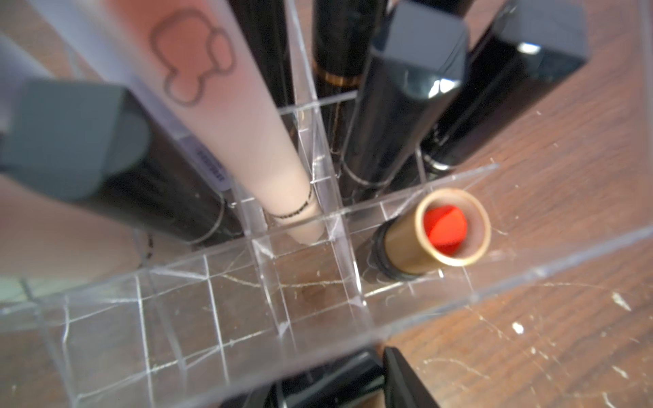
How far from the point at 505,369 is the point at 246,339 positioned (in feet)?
0.383

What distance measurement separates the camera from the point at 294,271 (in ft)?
0.343

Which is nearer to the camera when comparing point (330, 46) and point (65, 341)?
point (330, 46)

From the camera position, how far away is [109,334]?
9.5 centimetres

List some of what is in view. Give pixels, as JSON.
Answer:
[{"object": "orange-red stick", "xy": [445, 229]}, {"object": "long beige-pink tube", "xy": [226, 116]}]

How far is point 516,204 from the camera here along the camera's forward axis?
0.126m

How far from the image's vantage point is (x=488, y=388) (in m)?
0.102

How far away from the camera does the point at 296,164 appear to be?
0.066 meters

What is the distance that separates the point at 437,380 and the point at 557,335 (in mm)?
65

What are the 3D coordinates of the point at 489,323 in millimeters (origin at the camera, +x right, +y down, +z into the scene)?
(77, 45, 108)

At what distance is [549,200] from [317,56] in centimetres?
14.4

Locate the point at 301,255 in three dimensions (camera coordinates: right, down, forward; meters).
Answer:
(-0.012, 0.015, 0.106)

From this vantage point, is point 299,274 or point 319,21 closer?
point 319,21

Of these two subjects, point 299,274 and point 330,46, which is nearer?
point 330,46

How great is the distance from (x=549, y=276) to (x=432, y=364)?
7.4 cm

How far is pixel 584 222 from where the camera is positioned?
0.414 ft

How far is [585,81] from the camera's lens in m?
0.151

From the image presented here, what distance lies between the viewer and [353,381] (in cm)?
8.6
